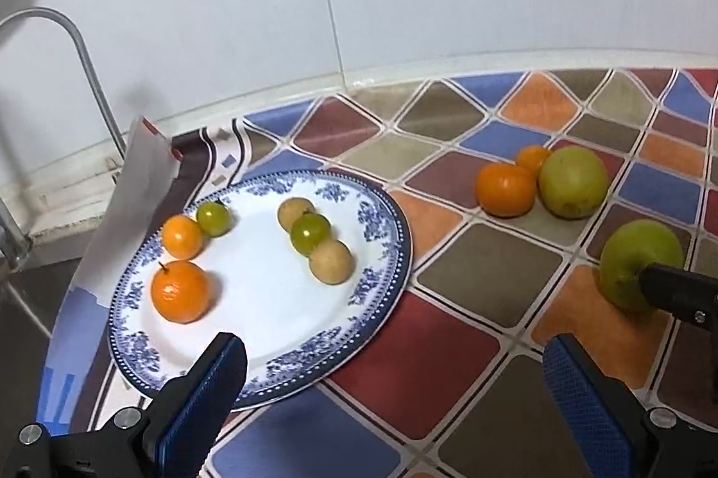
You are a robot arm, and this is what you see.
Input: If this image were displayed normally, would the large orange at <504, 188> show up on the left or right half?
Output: right
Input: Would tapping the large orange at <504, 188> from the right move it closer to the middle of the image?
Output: yes
